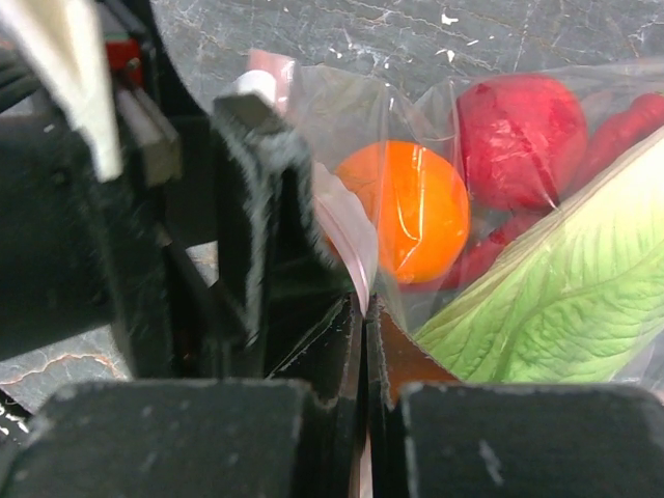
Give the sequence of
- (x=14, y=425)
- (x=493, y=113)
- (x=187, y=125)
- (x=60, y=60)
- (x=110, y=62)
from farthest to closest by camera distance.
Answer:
(x=14, y=425) > (x=493, y=113) > (x=187, y=125) > (x=110, y=62) > (x=60, y=60)

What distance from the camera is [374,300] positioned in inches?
5.18

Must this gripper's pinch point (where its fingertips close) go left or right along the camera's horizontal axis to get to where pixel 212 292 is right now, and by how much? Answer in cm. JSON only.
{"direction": "left", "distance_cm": 4.2}

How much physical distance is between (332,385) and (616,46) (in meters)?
0.319

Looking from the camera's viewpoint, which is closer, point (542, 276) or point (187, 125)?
point (187, 125)

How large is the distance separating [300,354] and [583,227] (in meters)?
0.180

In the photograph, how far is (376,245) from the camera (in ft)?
0.470

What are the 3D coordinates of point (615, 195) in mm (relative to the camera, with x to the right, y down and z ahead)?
(141, -27, 211)

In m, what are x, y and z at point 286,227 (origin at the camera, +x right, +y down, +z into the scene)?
(-0.010, -0.005, 0.099)

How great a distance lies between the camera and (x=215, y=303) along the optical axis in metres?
0.116

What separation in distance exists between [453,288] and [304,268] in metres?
0.163

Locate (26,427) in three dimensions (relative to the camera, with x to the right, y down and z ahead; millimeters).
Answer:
(-178, 105, 276)

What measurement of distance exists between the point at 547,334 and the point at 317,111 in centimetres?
18.8

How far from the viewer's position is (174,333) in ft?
0.400

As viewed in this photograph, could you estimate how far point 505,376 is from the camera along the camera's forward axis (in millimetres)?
220

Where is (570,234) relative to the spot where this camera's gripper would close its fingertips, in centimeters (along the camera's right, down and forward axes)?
(10.7, -2.4, 6.5)

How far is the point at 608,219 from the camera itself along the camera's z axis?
0.209 meters

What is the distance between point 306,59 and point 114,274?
234mm

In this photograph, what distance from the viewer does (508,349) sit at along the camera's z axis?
220mm

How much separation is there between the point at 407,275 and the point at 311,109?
0.133 m

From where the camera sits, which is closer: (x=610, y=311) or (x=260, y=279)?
(x=260, y=279)

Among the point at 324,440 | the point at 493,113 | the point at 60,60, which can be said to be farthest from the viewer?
the point at 493,113

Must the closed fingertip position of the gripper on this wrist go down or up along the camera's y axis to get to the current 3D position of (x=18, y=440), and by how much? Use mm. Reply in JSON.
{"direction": "down", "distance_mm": 94}

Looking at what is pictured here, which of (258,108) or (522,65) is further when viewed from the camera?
(522,65)

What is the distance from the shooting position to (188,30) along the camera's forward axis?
298 millimetres

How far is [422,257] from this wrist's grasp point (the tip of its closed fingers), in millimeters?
71

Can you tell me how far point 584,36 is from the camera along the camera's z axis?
0.281 m
